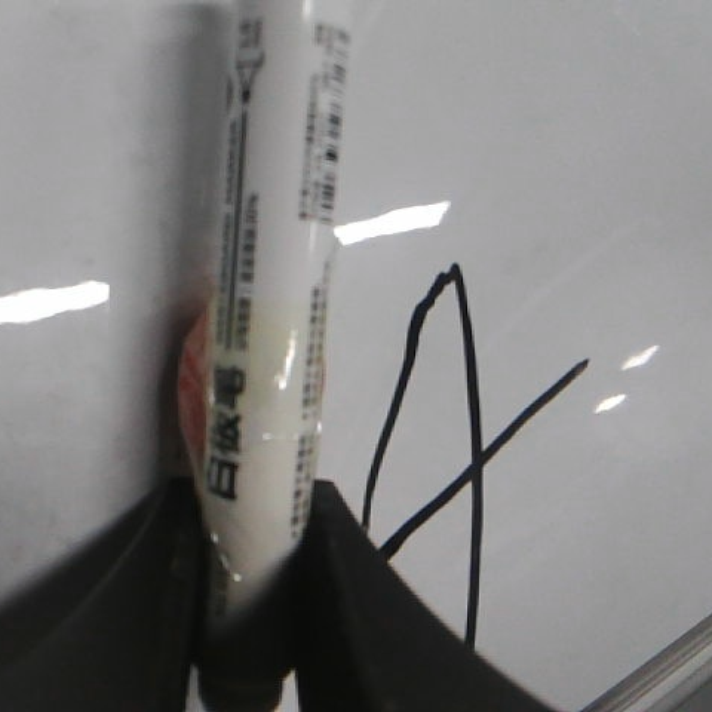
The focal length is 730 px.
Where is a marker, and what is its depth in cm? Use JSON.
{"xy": [288, 73], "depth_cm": 9.1}
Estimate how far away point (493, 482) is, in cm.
15.9
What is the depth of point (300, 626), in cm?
9.7
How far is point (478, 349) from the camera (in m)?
0.148
